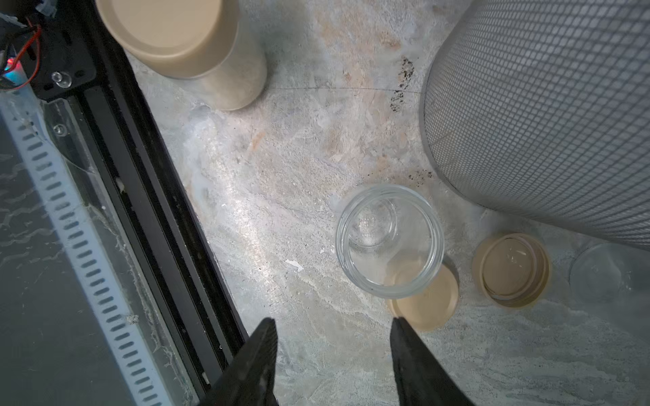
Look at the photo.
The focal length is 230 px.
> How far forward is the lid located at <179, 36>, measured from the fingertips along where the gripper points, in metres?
Around 0.111 metres forward.
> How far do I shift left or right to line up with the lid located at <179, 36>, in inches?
It comes to 3.9 inches left.
